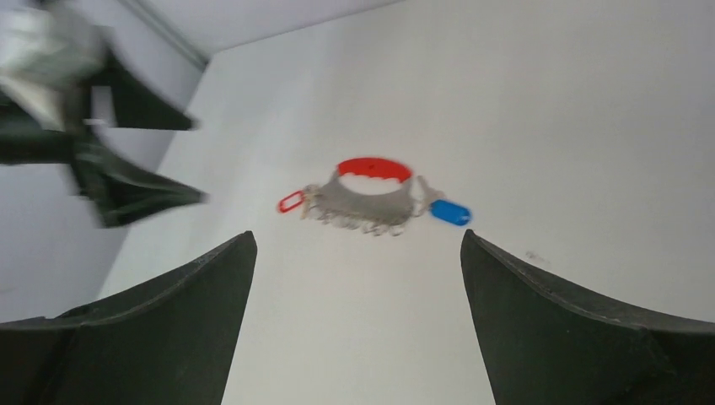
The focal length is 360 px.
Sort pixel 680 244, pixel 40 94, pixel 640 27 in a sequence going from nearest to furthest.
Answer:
pixel 40 94, pixel 680 244, pixel 640 27

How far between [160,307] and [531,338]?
0.087 m

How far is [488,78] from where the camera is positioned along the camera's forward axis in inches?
18.52

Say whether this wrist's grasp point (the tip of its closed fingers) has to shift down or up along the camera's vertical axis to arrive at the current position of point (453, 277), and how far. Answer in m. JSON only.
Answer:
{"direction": "down", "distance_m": 0.062}

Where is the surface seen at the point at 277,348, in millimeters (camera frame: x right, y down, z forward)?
(-102, 181, 448)

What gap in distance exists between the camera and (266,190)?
22.87 inches

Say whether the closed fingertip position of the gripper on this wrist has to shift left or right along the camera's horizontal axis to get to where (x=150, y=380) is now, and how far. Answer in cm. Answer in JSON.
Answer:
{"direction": "left", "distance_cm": 4.2}

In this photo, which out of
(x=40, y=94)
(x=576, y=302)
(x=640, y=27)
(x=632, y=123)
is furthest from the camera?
(x=640, y=27)

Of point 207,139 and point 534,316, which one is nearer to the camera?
point 534,316

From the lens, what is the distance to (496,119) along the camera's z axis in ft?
1.445

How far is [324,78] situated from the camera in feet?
2.076

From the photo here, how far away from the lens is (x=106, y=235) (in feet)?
2.443

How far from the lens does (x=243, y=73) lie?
30.34 inches

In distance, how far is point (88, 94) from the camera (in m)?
0.287

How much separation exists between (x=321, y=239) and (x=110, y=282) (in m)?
0.476

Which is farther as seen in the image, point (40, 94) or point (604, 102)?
point (604, 102)

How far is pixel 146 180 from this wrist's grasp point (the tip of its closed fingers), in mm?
230

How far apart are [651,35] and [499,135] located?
0.620ft

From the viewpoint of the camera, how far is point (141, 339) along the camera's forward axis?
0.072 metres

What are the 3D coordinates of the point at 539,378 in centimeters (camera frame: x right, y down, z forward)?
(4.2, 4.2, 8.5)

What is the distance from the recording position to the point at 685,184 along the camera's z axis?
32.2 centimetres

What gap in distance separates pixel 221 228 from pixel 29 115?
1.152 ft

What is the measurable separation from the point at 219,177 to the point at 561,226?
0.546 meters

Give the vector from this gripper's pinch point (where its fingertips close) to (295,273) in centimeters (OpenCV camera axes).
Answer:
(-8.5, 7.8, 33.5)

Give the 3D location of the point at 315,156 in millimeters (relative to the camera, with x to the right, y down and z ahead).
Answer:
(-69, -71, 560)

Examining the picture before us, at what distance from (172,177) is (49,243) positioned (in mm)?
242

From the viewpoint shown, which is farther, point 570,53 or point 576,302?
point 570,53
